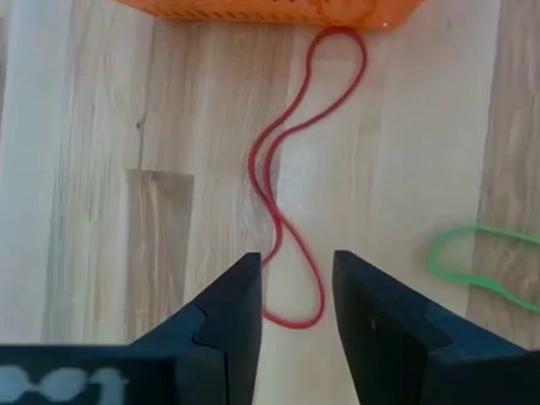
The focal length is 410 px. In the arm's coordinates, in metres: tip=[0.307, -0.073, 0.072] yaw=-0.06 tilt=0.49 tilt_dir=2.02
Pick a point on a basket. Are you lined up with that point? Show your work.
Basket: at (374, 0)
Where the gripper would land: (330, 253)
Error right in the image ≈ 0.022 m
Error up in the image ≈ 0.088 m
Image right, in the arm's axes = (cos(yaw), sin(yaw)) = (cos(-0.06), sin(-0.06)) = (0.998, -0.060)
Image up, in the arm's axes = (-sin(yaw), cos(yaw)) = (0.060, 0.998)
Move = error right · image right + error up · image up = 0.022 · (0.998, -0.060) + 0.088 · (0.060, 0.998) = (0.027, 0.087) m
Goal = tip + move = (0.307, -0.073) + (0.027, 0.087) = (0.334, 0.014) m
Distance to move = √(0.027² + 0.087²) = 0.091 m
Lined up (within 0.02 m)? 0.091 ≥ 0.02, so no
